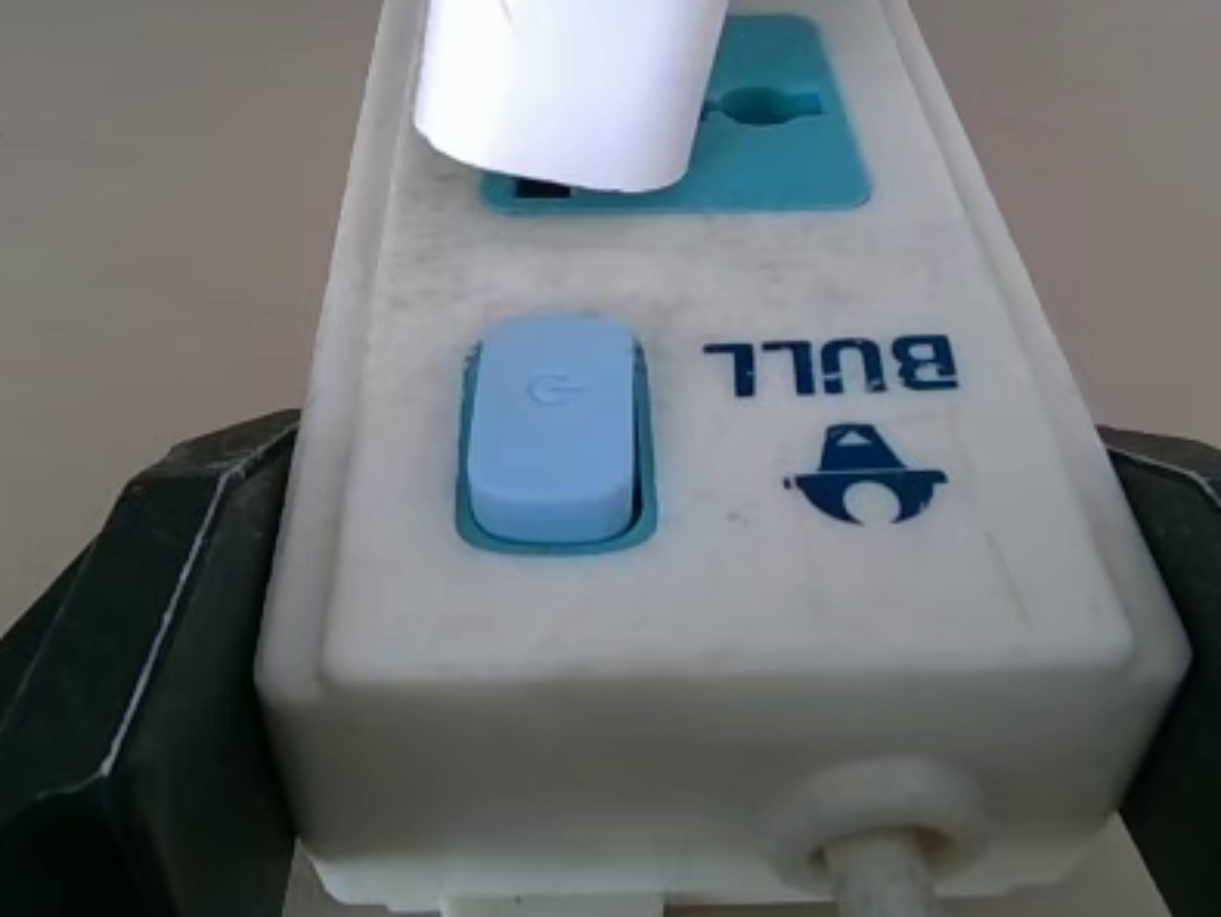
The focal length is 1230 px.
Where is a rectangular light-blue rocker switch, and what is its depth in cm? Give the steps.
Position in the image: (546, 432)
Opposite edges: (463, 432), (643, 432)
Span in pixels = 643 - 463 = 180 px
Physical span ≈ 1.1 cm
Distance from the camera = focal length * physical span / span in pixels = 1230 * 1.1 / 180 = 7.5 cm
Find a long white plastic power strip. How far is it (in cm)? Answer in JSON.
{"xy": [705, 522], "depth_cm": 7.6}
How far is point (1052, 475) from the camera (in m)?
0.078
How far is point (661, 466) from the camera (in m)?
0.079
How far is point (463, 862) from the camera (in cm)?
7.8
